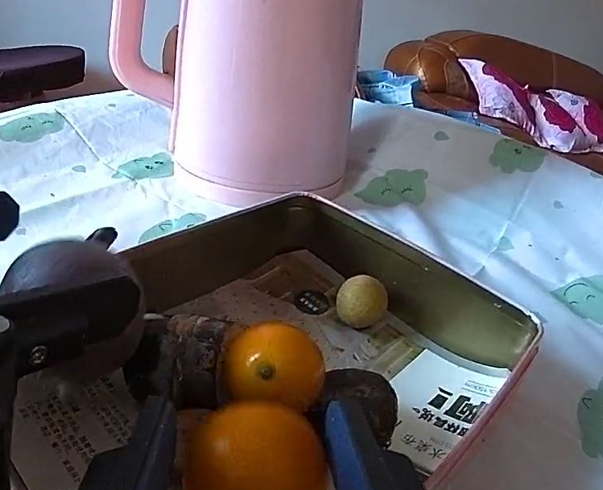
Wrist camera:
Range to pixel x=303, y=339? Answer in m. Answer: ~0.156 meters
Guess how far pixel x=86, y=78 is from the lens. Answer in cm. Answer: ~213.1 centimeters
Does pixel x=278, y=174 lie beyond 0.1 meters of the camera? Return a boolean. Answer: True
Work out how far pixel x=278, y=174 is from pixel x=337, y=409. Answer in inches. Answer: ~9.9 inches
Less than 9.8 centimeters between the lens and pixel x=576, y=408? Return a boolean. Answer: False
